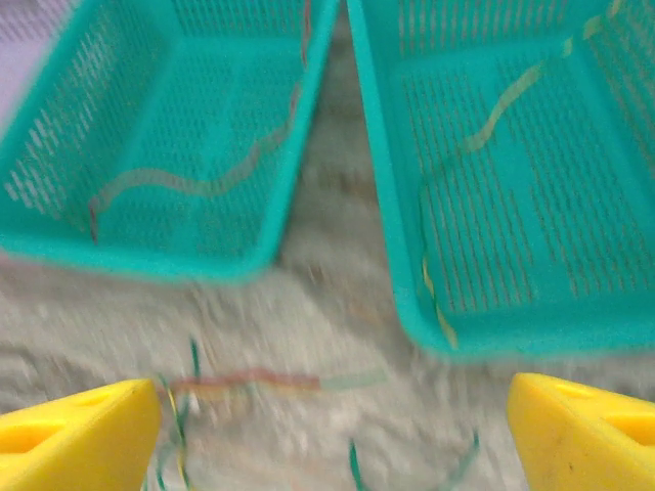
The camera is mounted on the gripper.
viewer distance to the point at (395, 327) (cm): 33
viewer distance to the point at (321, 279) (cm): 36
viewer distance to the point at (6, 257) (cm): 41
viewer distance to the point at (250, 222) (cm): 39
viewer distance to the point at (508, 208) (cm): 36
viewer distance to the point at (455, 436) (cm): 30
